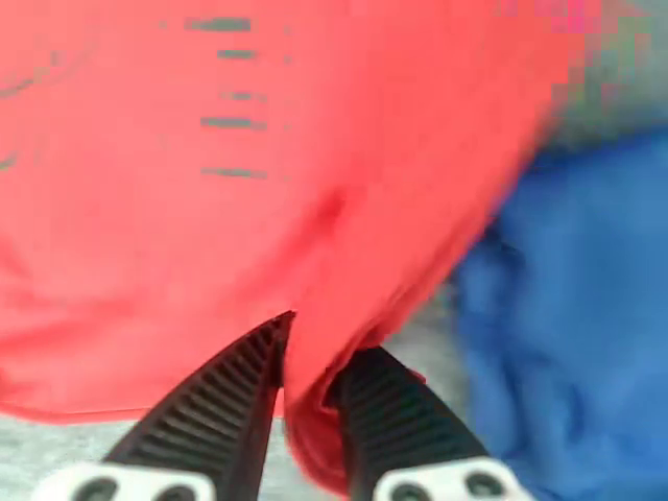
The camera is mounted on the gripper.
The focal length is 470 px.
Input: In this image, is the surface at (143, 282) over 7 centimeters away from the camera?
Output: Yes
Input: In this picture, how far from the camera is the surface at (464, 286) (centimetres)?
Output: 13.7
Input: please estimate depth for the surface at (88, 434)
Use centimetres.
Output: 19.0
Input: Camera distance of the surface at (346, 371) (centimetres)?
Output: 10.8
Input: Say the depth of the surface at (526, 425). Use centimetres.
Output: 13.4
Input: Tell me: the surface at (161, 349) or the surface at (125, 40), which is nearer the camera?
Output: surface at (125, 40)
